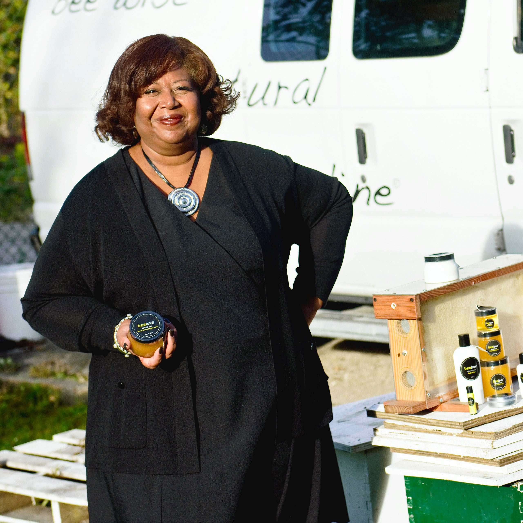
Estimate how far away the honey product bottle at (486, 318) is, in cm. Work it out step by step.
Opposite edges: (486, 306), (486, 331)
True size ≈ 7.5 cm
Size in pixels = 331 - 306 = 25 px
Focal length ≈ 1800 px
Distance from the camera = focal length × true size / size in pixels = 1800 × 7.5 / 25 = 540.0 cm
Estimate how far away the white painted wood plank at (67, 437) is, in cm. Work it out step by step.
Opposite edges: (52, 436), (85, 439)
True size ≈ 13.6 cm
Size in pixels = √((85 - 52)² + (439 - 436)²) = 33 px
Distance from the camera = focal length × true size / size in pixels = 1800 × 13.6 / 33 = 741.8 cm
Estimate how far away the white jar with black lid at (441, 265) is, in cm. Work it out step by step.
Opposite edges: (424, 268), (459, 268)
True size ≈ 10.5 cm
Size in pixels = 459 - 424 = 35 px
Distance from the camera = focal length × true size / size in pixels = 1800 × 10.5 / 35 = 540.0 cm
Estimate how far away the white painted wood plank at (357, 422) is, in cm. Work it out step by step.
Opposite edges: (332, 414), (394, 399)
True size ≈ 21.9 cm
Size in pixels = √((394 - 332)² + (414 - 399)²) = 64 px
Distance from the camera = focal length × true size / size in pixels = 1800 × 21.9 / 64 = 615.9 cm
